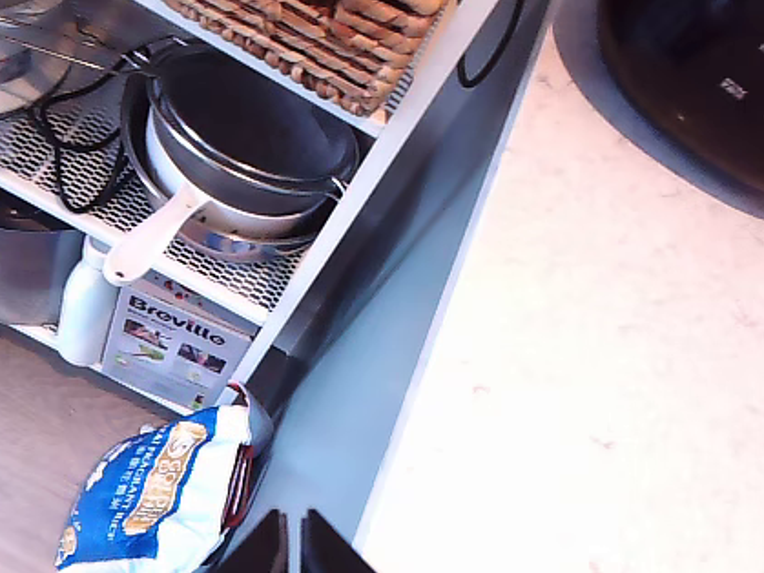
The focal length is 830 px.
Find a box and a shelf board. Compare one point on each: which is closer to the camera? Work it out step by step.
Box: at (177, 347), depth ≈ 105.4 cm
Shelf board: at (6, 152), depth ≈ 89.7 cm
Comparison: 89.7 < 105.4
Answer: shelf board
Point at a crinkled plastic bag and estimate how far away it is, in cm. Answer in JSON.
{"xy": [161, 495], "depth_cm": 103.4}
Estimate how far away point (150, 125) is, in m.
0.807
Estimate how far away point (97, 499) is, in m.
1.129
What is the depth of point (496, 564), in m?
0.376
